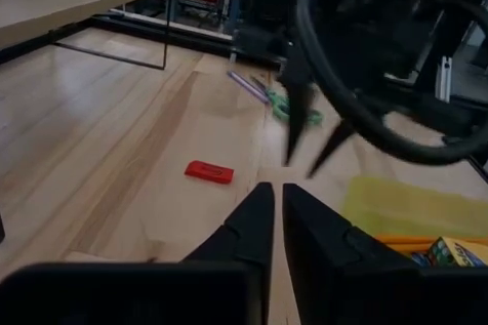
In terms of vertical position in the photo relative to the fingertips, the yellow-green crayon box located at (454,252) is further down.
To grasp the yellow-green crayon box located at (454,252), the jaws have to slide right.
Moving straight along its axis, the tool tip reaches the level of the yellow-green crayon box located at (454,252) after 5.8 inches.
